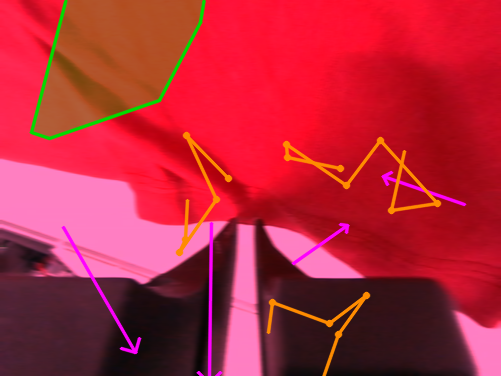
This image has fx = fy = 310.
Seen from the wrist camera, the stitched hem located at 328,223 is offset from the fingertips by 3.9 cm to the right.
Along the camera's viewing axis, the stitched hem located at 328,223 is 14.2 cm out.
